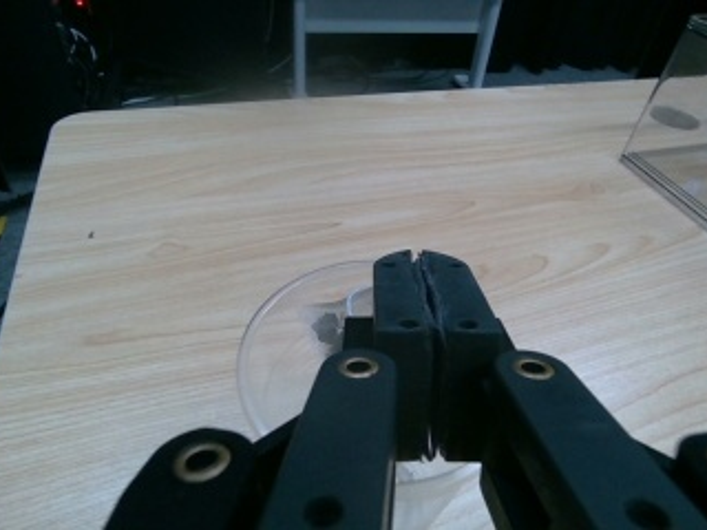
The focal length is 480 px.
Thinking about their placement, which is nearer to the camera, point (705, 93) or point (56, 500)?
point (56, 500)

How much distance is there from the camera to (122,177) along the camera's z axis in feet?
1.057

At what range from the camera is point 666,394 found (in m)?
0.228

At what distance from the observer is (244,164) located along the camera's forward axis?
345mm

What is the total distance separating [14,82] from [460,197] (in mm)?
1217

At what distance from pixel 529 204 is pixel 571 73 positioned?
221.9 centimetres

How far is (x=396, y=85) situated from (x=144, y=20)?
3.042 ft

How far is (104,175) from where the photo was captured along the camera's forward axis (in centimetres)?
32.2

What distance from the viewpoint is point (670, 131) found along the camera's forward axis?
34.3 cm

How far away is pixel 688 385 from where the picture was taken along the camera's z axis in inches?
9.19

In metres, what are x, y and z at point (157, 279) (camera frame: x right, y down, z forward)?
(-0.104, 0.008, 0.260)

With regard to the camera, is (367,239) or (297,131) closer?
(367,239)

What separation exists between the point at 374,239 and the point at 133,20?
1566mm

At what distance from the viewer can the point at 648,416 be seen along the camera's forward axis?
0.719ft

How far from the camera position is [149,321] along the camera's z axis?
24.0cm

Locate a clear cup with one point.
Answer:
(288,332)

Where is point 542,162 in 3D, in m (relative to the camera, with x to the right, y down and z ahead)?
(0.151, -0.082, 0.378)

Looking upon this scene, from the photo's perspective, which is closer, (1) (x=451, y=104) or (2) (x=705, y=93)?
(2) (x=705, y=93)
